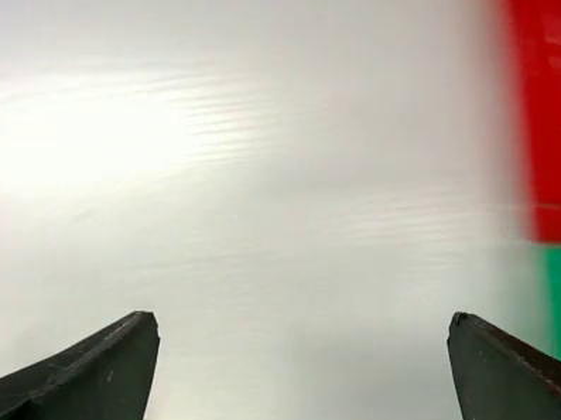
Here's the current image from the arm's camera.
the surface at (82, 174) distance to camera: 27.9 centimetres
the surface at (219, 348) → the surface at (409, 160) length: 12.9 centimetres
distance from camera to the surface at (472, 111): 26.2 centimetres
